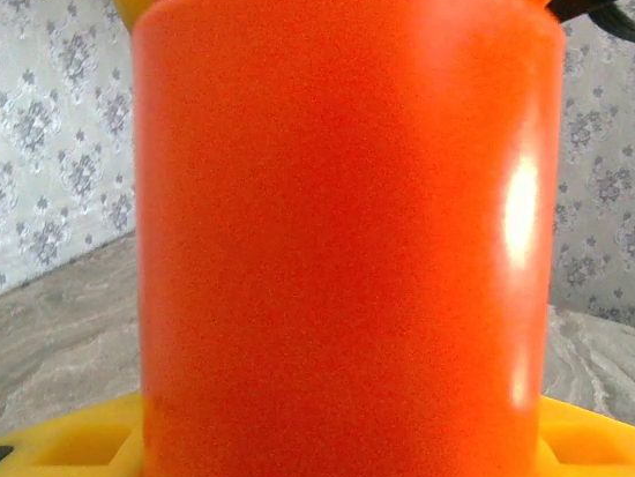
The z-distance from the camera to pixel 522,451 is 5.2 cm.
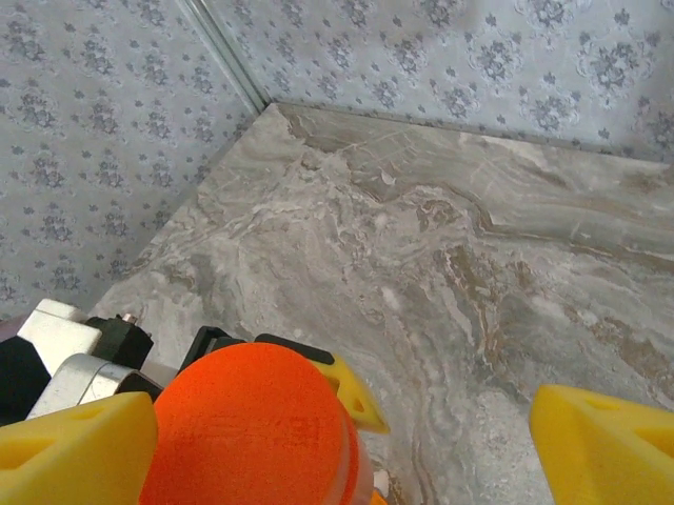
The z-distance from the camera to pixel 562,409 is 8.2 cm.
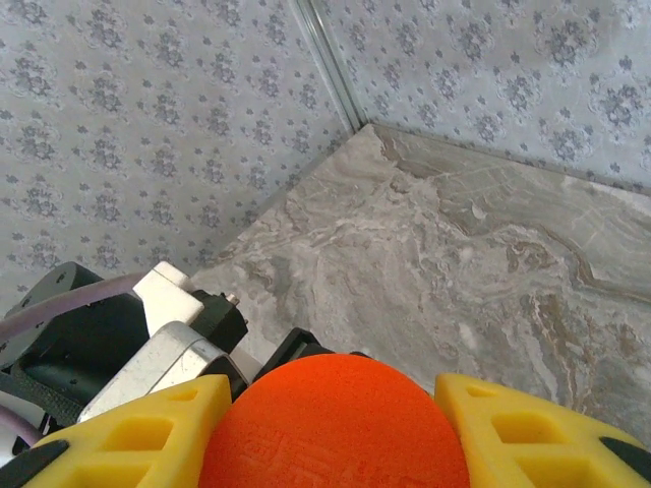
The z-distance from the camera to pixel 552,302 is 40.4 cm.
